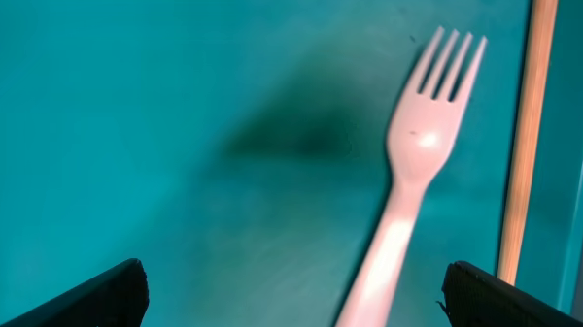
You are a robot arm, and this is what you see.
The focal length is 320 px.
What's the range from the camera to the white plastic fork at <415, 193>?
Answer: 133 millimeters, roughly.
Depth to the thin wooden chopstick at <527, 134>, please.
Answer: I'd estimate 123 millimeters.
Please compute the straight-line distance between the thin wooden chopstick at <527, 134> and the white plastic fork at <415, 193>.
Answer: I'd say 49 millimeters.
Tell me the distance between the spot at pixel <325, 79> and the spot at pixel <450, 163>.
Answer: Just about 64 millimeters.
Can you estimate how far the spot at pixel <277, 267> is from the spot at pixel <549, 112>?
Answer: That's roughly 130 millimeters.
Checking: how far is the spot at pixel <82, 248> from the spot at pixel <165, 111>?
Answer: Looks like 85 millimeters.
